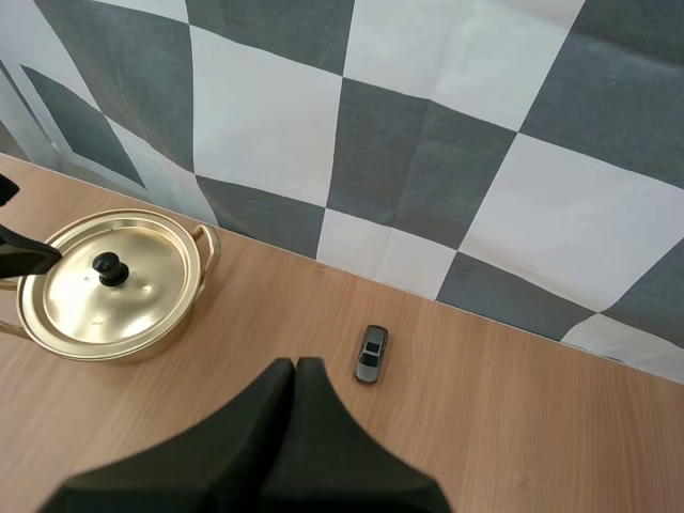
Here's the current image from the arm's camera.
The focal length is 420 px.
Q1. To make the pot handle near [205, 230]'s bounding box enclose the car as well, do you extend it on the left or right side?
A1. Right.

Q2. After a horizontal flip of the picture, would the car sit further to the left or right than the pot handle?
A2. Left.

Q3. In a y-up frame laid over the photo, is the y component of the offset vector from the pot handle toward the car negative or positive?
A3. Negative.

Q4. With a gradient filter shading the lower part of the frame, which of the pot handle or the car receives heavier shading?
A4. The car.

